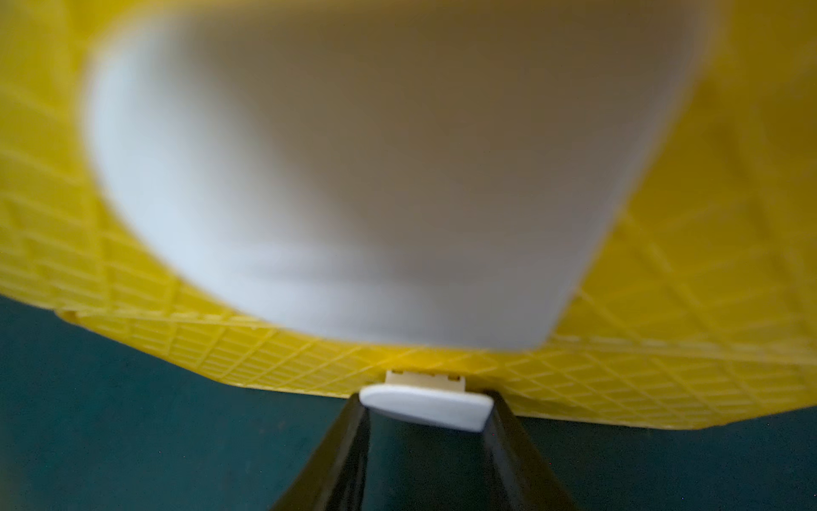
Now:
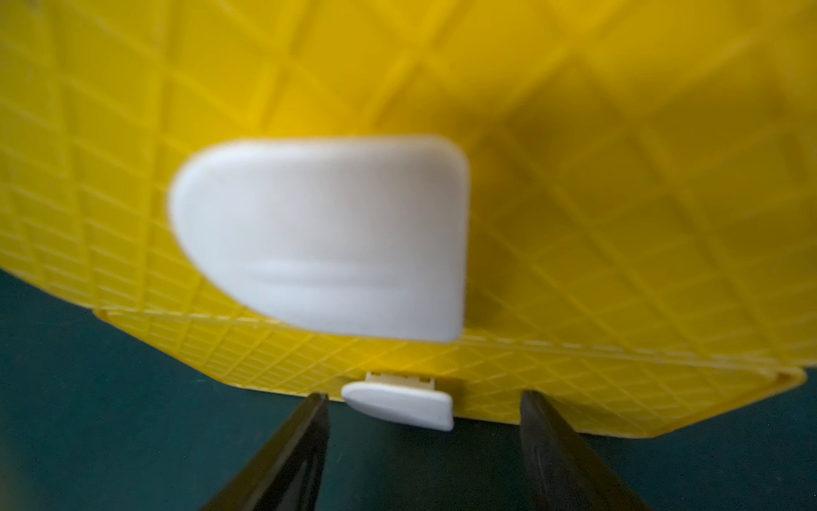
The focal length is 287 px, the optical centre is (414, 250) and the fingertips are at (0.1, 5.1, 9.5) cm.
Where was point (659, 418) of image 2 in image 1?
[717, 413]
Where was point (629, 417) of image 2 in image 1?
[681, 412]
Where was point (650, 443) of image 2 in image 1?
[693, 434]
